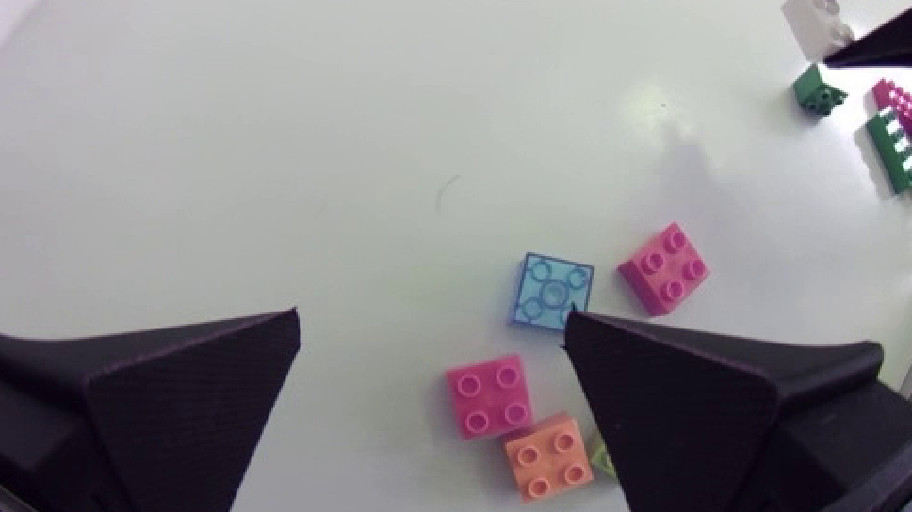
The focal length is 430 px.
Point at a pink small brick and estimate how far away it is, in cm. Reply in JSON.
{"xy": [492, 409], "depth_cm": 15.9}
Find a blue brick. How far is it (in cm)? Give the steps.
Pixel: (554, 279)
Endpoints: (545, 326), (561, 260)
Size in the image = √((561 - 545)² + (326 - 260)²) = 68 px
Real size ≈ 2.9 cm
Distance from the camera = focal length · real size / size in the image = 430 · 2.9 / 68 = 18.3 cm
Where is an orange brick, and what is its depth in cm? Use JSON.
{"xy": [547, 452], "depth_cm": 15.2}
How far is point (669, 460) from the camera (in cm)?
6.1
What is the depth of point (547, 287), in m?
0.17
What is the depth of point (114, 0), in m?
0.31
